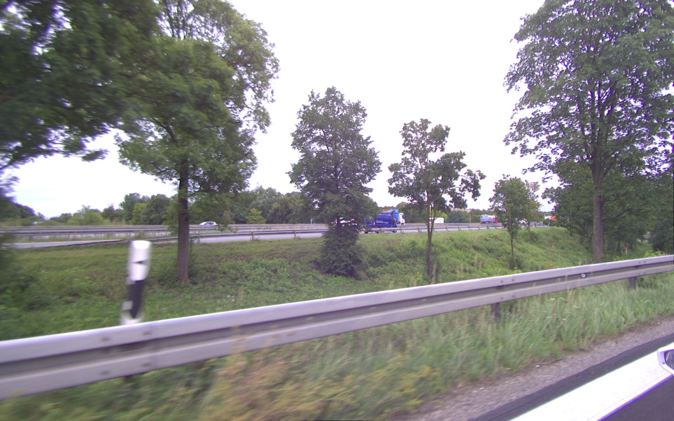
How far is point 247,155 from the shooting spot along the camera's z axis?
16.7 meters

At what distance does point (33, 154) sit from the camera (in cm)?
523

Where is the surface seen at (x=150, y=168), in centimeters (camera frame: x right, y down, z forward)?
(-918, -209, 1680)

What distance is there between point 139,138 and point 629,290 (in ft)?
27.5

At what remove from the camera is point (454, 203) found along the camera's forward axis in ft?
91.7

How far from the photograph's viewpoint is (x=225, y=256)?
21047 millimetres

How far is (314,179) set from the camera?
2247 cm

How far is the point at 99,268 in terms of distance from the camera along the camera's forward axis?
1580 centimetres

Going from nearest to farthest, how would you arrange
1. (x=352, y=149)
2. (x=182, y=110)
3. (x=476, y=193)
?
(x=182, y=110) < (x=352, y=149) < (x=476, y=193)

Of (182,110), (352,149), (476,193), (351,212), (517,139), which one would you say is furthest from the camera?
(476,193)

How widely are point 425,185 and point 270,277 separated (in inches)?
549

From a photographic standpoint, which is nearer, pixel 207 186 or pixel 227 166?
pixel 227 166

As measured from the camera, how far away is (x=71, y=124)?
613 centimetres

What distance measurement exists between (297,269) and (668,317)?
18811mm

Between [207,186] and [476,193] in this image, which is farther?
[476,193]

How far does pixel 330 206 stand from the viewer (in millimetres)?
20800

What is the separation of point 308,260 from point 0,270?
65.8 ft

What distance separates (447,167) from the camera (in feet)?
86.9

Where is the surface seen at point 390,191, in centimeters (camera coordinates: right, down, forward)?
(431, -176, 2900)

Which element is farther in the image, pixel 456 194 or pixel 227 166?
pixel 456 194

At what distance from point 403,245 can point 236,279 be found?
1944 cm

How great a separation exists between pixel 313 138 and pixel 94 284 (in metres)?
14.1

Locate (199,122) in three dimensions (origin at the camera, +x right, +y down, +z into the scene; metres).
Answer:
(-2.24, -1.38, 5.51)
